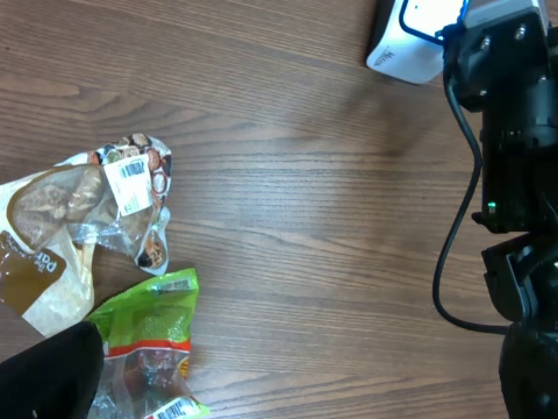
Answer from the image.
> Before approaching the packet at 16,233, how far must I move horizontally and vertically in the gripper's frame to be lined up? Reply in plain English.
Go 25.0 cm to the left and 9.3 cm down.
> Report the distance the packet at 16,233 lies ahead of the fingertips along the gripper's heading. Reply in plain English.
The packet at 16,233: 22.1 cm.
